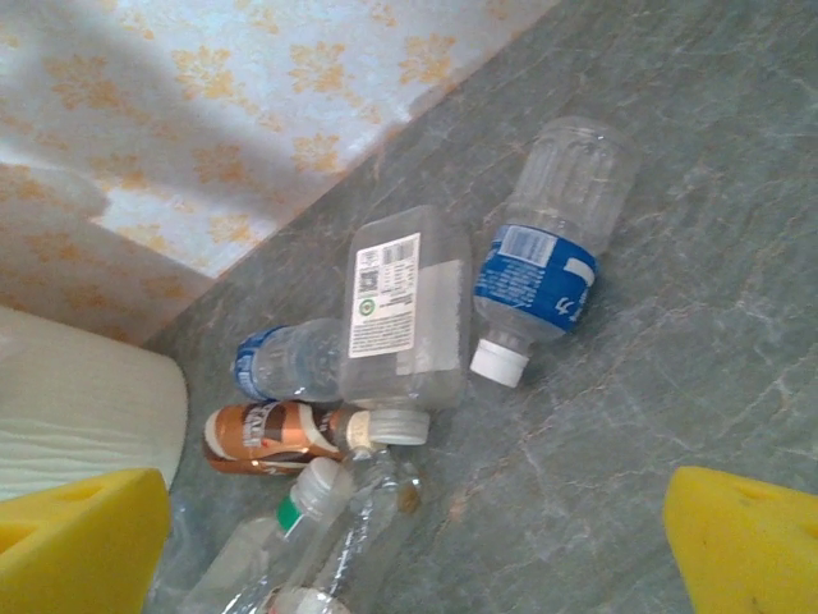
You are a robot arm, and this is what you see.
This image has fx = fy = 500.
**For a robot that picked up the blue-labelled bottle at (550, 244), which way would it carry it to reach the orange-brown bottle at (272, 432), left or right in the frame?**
left

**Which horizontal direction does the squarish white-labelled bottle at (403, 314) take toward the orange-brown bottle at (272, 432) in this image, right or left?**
left

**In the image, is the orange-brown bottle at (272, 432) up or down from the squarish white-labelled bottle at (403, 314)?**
down

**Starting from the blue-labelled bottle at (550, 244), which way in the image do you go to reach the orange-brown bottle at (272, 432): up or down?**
down

